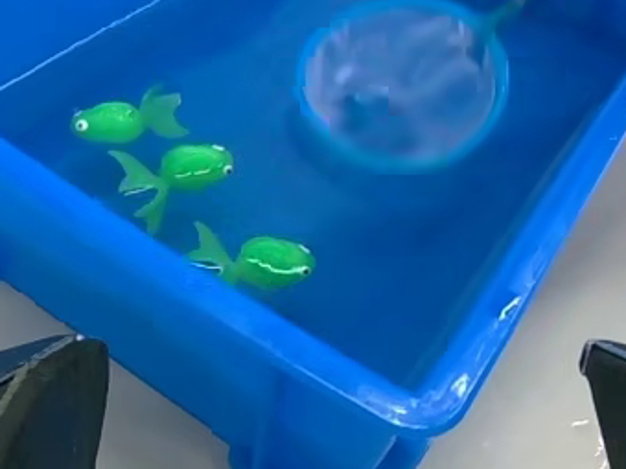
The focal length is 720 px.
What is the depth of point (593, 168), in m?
0.187
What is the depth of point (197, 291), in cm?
14.6
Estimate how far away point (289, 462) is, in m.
0.186
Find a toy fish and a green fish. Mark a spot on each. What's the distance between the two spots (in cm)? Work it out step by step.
Toy fish: pixel (115, 120), depth: about 23.8 cm
Green fish: pixel (269, 262), depth: about 21.9 cm
Gap across the image: about 7.2 cm
Depth gap = 23.8 - 21.9 = 1.9 cm
Straight-line distance = sqrt(gap across the image^2 + depth gap^2) = sqrt(7.2^2 + 1.9^2) = 7.4 cm
